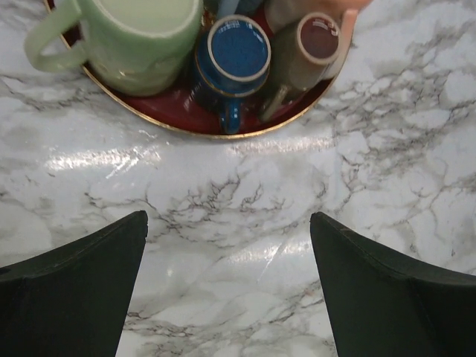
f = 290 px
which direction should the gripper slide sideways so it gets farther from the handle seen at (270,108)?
Left.

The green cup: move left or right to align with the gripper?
Right.

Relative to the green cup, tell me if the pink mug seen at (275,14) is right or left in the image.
Right.

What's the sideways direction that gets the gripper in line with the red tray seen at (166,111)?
Left.

